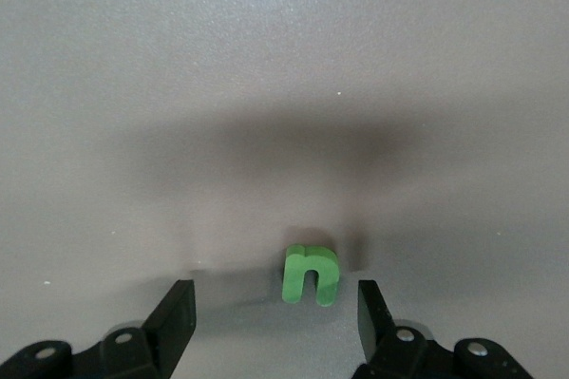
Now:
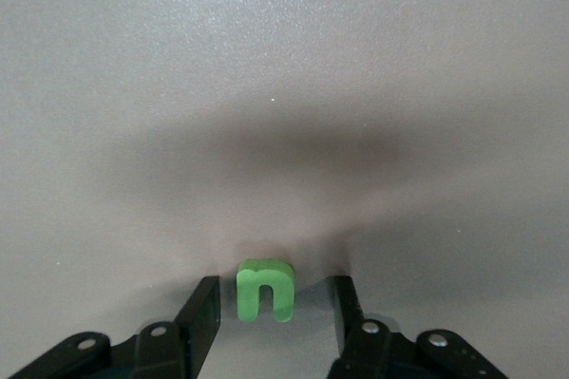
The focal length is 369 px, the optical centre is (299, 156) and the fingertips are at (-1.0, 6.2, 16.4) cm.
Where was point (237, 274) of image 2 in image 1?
[286, 258]
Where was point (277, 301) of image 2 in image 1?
[322, 286]
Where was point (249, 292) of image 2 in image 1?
[295, 275]
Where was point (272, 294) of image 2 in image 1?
[315, 279]
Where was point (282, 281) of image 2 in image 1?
[329, 267]
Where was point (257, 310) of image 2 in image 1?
[301, 293]
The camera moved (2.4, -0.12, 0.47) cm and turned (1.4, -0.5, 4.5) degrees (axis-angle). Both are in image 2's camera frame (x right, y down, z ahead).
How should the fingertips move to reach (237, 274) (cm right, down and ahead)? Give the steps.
Same point in image 1: (286, 258)
Lens distortion: small
Corrected for the turn = (286, 258) rotated by (-1.4, 0.5, -4.5) degrees = (298, 268)
Parallax in x = 298 - 237 = 61 px
Pixels from centre = 298 - 299 = -1 px
Depth = (focal length × move right - pixels from centre × move ahead) / parallax = (369 × 2.4 - (-1) × 0.47) / 61 = (885.6 - (-0.47)) / 61 = 886.07 / 61 = 14.5 cm
Right of the camera = (x - centre x) × depth / focal length = (237 - 299) × 14.5 / 369 = -2.4 cm
Down from the camera = (y - centre y) × depth / focal length = (274 - 156) × 14.5 / 369 = 4.6 cm
Offset = (right, down, depth) - fingertips = (-2.4, 4.6, 14.5) - (-1.0, 6.2, 16.4) = (-1.4, -1.6, -1.9) cm
Between the fingers? maybe
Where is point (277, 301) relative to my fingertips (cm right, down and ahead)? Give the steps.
Same point in image 1: (322, 286)
Lens distortion: small
Corrected for the turn = (322, 286) rotated by (-1.4, 0.5, -4.5) degrees = (336, 294)
Parallax in x = 336 - 277 = 59 px
Pixels from centre = 336 - 299 = 37 px
Depth = (focal length × move right - pixels from centre × move ahead) / parallax = (369 × 2.4 - 37 × 0.47) / 59 = (885.6 - 17.39) / 59 = 868.21 / 59 = 14.7 cm
Right of the camera = (x - centre x) × depth / focal length = (277 - 299) × 14.7 / 369 = -0.9 cm
Down from the camera = (y - centre y) × depth / focal length = (301 - 156) × 14.7 / 369 = 5.8 cm
Offset = (right, down, depth) - fingertips = (-0.9, 5.8, 14.7) - (-1.0, 6.2, 16.4) = (0.1, -0.4, -1.7) cm
Between the fingers? yes
